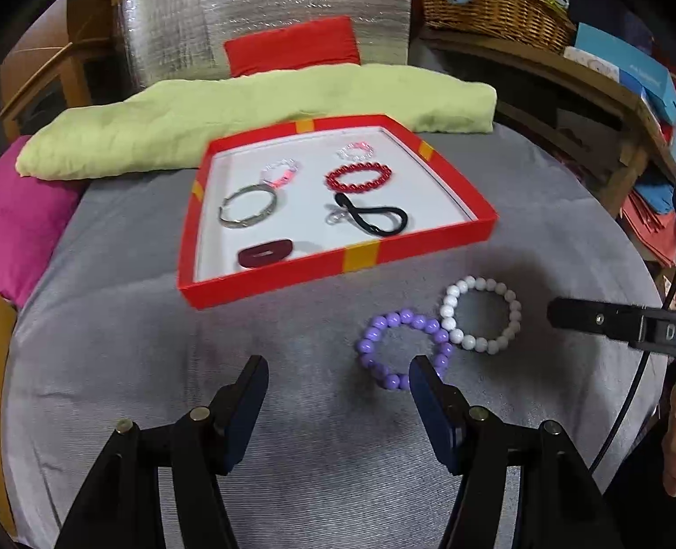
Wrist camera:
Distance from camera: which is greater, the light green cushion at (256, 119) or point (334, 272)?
The light green cushion at (256, 119), it's more distant.
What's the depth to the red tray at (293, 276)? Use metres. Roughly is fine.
It's 0.19 metres away.
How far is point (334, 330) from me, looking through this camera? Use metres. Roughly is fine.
Close to 0.17 metres.
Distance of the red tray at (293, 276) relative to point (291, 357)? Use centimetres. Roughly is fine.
roughly 6 centimetres
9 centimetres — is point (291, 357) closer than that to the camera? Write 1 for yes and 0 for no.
0
